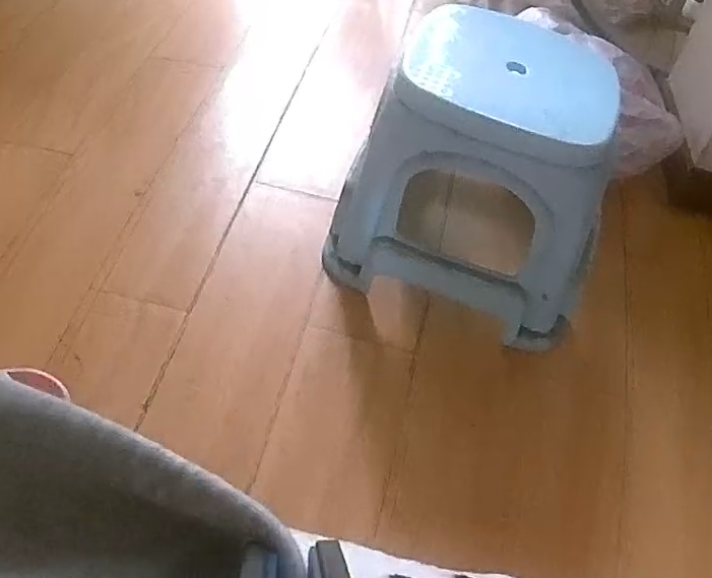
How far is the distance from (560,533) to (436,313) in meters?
0.297

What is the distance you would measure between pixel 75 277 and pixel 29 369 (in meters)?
0.136

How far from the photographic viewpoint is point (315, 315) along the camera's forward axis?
34.56 inches

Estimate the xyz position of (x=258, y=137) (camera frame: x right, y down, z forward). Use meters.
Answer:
(-0.135, -0.218, 1.068)

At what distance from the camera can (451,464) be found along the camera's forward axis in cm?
77.4

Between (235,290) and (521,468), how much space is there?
0.384 meters

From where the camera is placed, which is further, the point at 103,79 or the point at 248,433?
the point at 103,79

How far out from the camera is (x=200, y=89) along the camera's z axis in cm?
112.6

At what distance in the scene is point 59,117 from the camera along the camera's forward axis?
1.054 meters

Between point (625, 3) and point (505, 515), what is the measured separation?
1113 mm

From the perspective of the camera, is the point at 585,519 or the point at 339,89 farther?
the point at 339,89

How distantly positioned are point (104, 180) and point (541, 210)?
57.0 centimetres

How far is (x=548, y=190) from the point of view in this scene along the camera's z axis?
753mm

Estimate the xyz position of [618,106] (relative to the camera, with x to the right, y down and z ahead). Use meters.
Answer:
(0.281, -0.202, 0.773)

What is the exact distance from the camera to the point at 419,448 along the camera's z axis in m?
0.784

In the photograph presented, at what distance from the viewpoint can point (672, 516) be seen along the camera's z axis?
76.7cm

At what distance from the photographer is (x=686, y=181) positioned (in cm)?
107.3

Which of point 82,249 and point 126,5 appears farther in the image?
point 126,5

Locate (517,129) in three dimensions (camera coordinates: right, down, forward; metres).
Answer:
(0.158, -0.158, 0.724)

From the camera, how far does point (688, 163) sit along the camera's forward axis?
1068mm

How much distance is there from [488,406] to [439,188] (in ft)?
0.865
